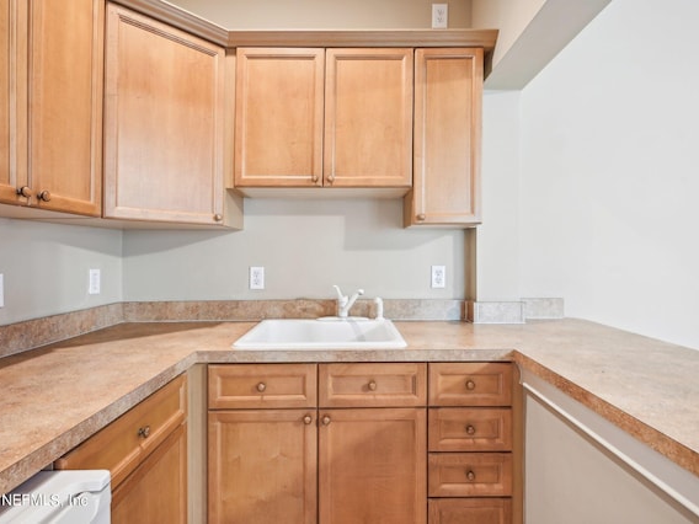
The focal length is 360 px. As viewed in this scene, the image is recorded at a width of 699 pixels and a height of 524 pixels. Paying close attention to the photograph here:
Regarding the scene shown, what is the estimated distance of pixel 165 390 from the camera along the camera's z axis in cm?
116

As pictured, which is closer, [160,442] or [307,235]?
[160,442]

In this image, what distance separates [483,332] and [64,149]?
177 cm

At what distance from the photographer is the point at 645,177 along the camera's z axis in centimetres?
206

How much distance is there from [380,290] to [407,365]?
661 millimetres

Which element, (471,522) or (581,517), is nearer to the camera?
(581,517)

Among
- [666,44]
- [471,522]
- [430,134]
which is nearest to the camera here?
[471,522]

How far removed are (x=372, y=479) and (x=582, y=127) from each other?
83.2 inches

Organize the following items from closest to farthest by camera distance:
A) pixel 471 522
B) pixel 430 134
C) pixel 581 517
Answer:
1. pixel 581 517
2. pixel 471 522
3. pixel 430 134

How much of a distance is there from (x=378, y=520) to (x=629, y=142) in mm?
2325

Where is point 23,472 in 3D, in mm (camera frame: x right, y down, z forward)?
(-584, 379, 641)

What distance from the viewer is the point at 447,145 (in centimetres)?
173

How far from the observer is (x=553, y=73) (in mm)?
2032

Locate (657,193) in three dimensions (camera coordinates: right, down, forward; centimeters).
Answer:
(174, -39, 205)

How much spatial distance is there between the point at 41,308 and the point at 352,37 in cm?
178

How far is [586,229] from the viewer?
2043mm

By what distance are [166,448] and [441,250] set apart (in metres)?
1.56

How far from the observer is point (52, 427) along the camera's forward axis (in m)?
0.75

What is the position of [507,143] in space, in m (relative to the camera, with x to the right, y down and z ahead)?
(0.83, -0.62, 1.90)

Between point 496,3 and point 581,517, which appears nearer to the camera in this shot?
point 581,517

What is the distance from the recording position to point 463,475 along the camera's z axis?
1413 millimetres

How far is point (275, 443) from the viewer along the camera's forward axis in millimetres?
1394

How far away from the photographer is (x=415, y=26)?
1.99 meters
